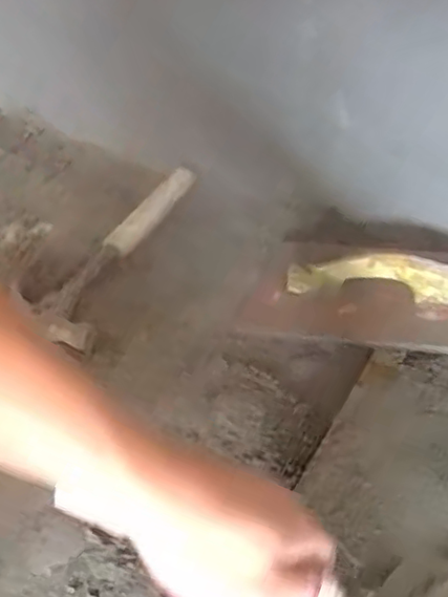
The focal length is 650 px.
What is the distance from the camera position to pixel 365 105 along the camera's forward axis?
2.547 ft

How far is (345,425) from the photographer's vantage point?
1.915 feet

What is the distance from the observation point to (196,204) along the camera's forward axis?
34.36 inches

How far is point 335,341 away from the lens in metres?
0.677

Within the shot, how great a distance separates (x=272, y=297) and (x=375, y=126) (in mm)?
235

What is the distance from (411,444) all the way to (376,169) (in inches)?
15.28

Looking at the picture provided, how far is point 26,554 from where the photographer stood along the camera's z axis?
1.802 feet

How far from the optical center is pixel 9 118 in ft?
3.506

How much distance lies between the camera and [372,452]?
56.2 centimetres

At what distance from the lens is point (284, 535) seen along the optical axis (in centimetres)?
31.6

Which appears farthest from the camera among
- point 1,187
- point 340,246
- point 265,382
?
point 1,187

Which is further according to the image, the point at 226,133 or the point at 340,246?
the point at 226,133

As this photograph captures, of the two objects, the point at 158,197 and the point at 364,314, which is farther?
the point at 158,197

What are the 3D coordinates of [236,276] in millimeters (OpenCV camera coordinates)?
(16, -25, 804)

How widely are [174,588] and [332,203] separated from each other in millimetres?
642

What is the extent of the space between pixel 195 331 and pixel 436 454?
31.0 centimetres

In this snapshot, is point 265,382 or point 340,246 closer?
point 265,382

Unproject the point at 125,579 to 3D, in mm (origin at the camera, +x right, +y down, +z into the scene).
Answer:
(-83, 236, 527)

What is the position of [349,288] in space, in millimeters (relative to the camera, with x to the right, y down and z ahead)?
(136, -10, 701)

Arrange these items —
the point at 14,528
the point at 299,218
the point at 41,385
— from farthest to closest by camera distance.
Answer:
the point at 299,218, the point at 14,528, the point at 41,385

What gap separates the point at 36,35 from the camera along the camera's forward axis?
965 millimetres

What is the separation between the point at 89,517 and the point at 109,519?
25mm

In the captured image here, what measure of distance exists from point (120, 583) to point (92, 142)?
2.221ft
